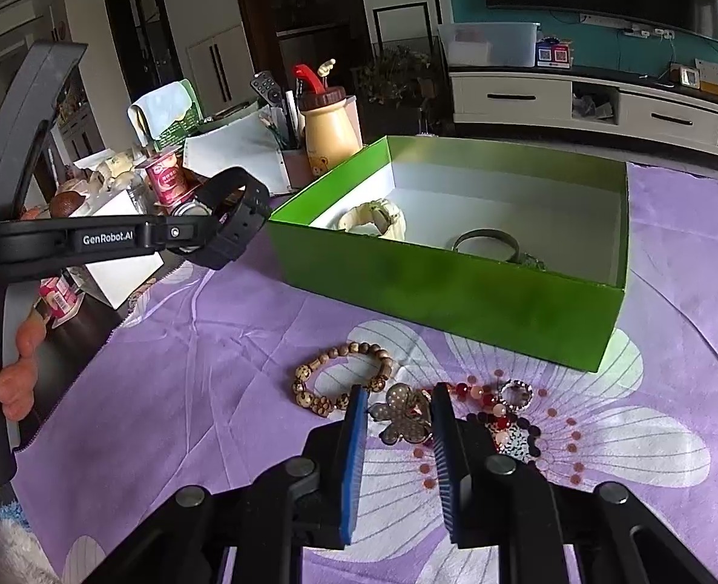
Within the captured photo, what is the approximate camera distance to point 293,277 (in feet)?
1.100

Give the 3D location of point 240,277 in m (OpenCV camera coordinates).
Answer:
(-0.127, -0.016, 0.382)

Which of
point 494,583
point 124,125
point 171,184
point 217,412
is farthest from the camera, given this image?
point 124,125

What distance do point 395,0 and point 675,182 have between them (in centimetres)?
197.5

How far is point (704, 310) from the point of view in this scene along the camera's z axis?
20.9cm

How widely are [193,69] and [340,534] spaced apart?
10.943 ft

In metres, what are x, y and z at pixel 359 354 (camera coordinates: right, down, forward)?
(0.000, 0.045, 0.269)

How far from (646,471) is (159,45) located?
4.315 meters

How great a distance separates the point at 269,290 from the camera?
352 millimetres

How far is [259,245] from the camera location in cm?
42.4

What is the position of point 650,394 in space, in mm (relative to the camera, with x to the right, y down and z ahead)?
(186, 67, 180)

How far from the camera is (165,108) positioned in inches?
21.67

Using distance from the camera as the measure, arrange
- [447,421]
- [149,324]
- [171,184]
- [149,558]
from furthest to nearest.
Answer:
[171,184], [149,324], [447,421], [149,558]

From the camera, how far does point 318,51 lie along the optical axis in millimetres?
3030

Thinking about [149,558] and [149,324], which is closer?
[149,558]

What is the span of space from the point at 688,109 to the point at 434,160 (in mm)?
1760

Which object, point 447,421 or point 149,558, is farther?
point 447,421

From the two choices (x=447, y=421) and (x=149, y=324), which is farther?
(x=149, y=324)

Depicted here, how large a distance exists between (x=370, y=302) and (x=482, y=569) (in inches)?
8.15

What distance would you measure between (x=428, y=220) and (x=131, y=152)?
593 millimetres

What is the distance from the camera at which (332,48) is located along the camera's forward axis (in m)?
3.186

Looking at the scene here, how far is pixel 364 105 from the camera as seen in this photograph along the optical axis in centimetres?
187.4

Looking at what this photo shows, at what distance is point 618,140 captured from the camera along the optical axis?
1410 millimetres
